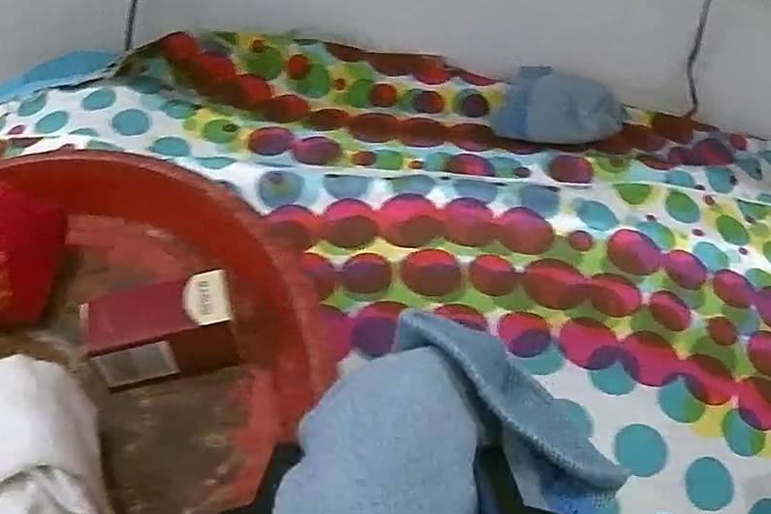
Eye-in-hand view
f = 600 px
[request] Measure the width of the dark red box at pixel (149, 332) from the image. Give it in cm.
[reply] 3.8 cm
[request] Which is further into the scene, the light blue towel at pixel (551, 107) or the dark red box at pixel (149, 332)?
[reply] the light blue towel
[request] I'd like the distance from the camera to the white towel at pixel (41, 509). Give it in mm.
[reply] 153 mm
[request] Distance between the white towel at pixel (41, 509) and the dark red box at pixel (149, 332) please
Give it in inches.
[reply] 3.3 in
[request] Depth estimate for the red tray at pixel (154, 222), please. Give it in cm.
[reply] 29.4 cm
